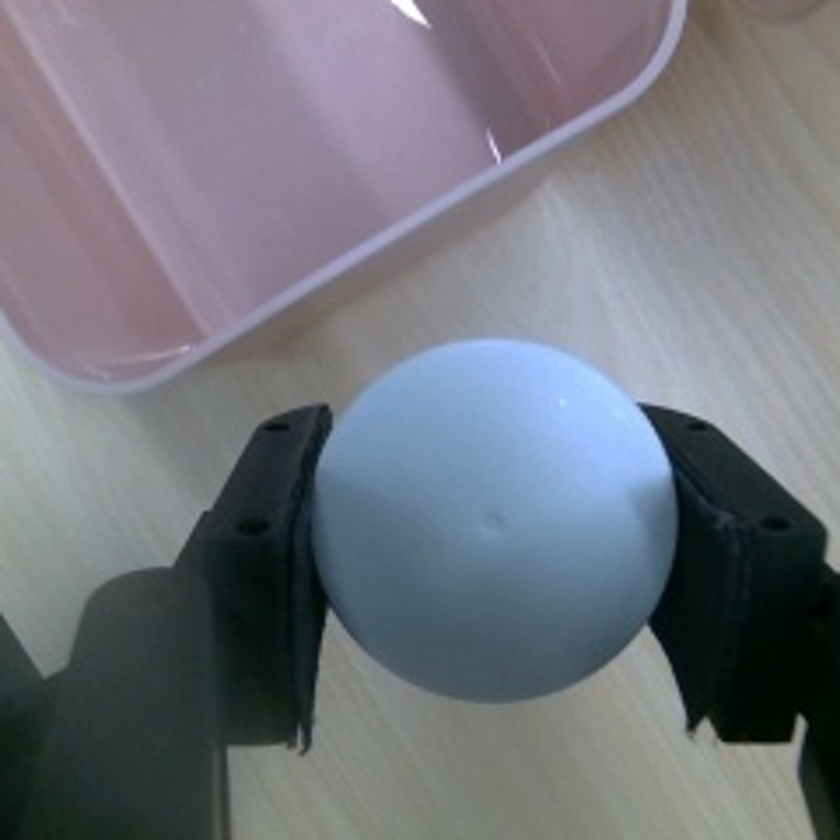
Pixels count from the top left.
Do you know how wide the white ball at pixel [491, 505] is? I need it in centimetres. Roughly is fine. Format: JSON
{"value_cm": 4}
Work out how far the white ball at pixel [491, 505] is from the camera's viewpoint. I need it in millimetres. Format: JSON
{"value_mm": 83}
